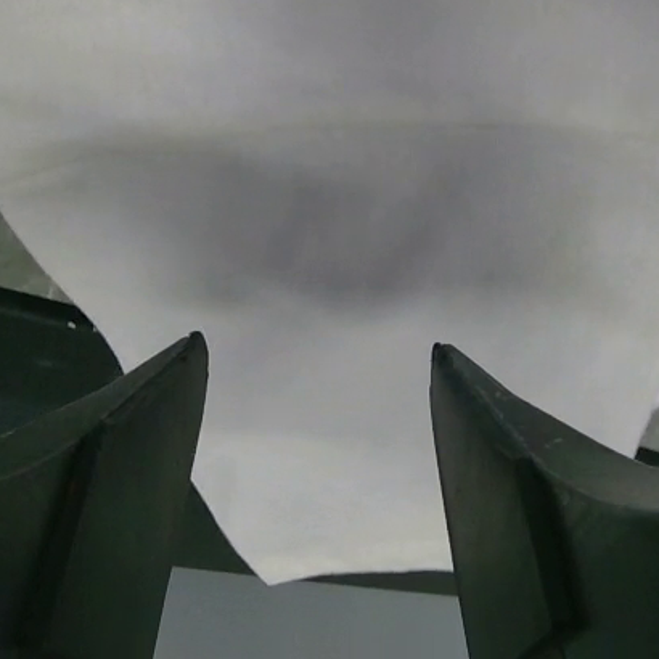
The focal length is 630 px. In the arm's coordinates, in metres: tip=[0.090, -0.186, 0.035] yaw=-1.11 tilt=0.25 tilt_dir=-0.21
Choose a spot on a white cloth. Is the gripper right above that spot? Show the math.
White cloth: pixel (335, 129)
Going straight down, the gripper lands at: (305, 281)
Gap right in the image ≈ 0.008 m
Gap up in the image ≈ 0.044 m
Image right, in the arm's axes = (cos(yaw), sin(yaw)) = (cos(-1.11), sin(-1.11)) = (0.445, -0.896)
Image up, in the arm's axes = (-sin(yaw), cos(yaw)) = (0.896, 0.445)
Move = gap right * image right + gap up * image up = 0.008 * (0.445, -0.896) + 0.044 * (0.896, 0.445) = (0.043, 0.012) m
Goal = tip + move = (0.090, -0.186) + (0.043, 0.012) = (0.133, -0.174) m
Length of the move = sqrt(0.043^2 + 0.012^2) = 0.045 m
Lined up (within 0.02 m)? 0.045 >= 0.02, so no
